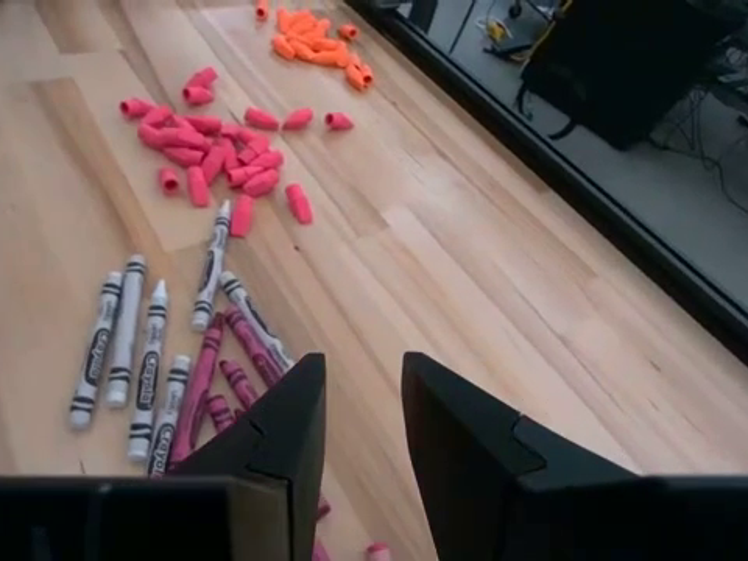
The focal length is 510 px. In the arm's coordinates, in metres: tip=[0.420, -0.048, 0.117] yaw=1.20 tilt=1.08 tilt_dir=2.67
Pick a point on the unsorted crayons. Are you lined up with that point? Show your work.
Unsorted crayons: at (150, 362)
Going straight down, the gripper lands at: (289, 531)
Offset right in the picture ≈ -0.067 m
Offset up in the picture ≈ 0.065 m
Picture right, in the arm's axes = (cos(yaw), sin(yaw)) = (cos(1.20), sin(1.20)) = (0.362, 0.932)
Picture up, in the arm's axes = (-sin(yaw), cos(yaw)) = (-0.932, 0.362)
Move = offset right · picture right + offset up · picture up = -0.067 · (0.362, 0.932) + 0.065 · (-0.932, 0.362) = (-0.085, -0.039) m
New position = tip + move = (0.420, -0.048) + (-0.085, -0.039) = (0.335, -0.087) m
Distance to move = √((-0.085)² + (-0.039)²) = 0.094 m
Lined up (within 0.02 m)? 0.094 ≥ 0.02, so no
